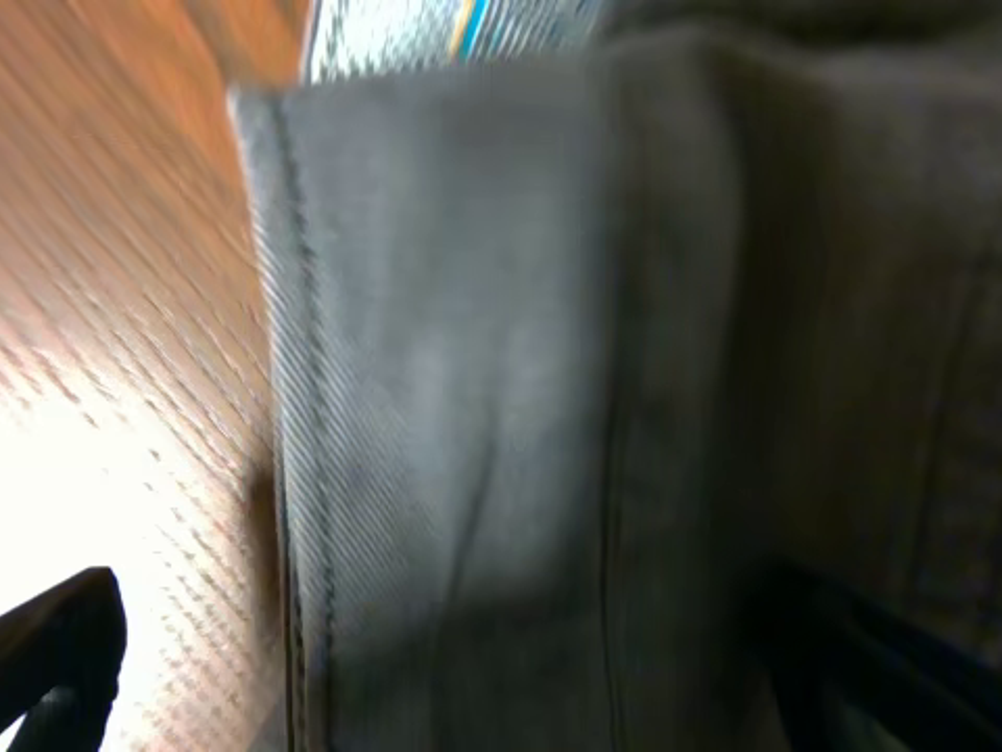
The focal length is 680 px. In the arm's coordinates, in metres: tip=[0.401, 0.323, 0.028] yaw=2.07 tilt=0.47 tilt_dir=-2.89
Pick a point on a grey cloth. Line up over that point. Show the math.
Grey cloth: pixel (685, 272)
Spot straight below the gripper: (426, 598)
Gap right in the picture ≈ 0.039 m
Gap up in the picture ≈ 0.051 m
Picture right, in the arm's axes = (cos(yaw), sin(yaw)) = (cos(2.07), sin(2.07)) = (-0.479, 0.878)
Picture up, in the arm's axes = (-sin(yaw), cos(yaw)) = (-0.878, -0.479)
Move = gap right × picture right + gap up × picture up = 0.039 × (-0.479, 0.878) + 0.051 × (-0.878, -0.479) = (-0.063, 0.010) m
New position = tip + move = (0.401, 0.323) + (-0.063, 0.010) = (0.338, 0.333) m
Length of the move = √((-0.063)² + 0.010²) = 0.064 m
Already lined up (within 0.02 m)? 0.064 ≥ 0.02, so no
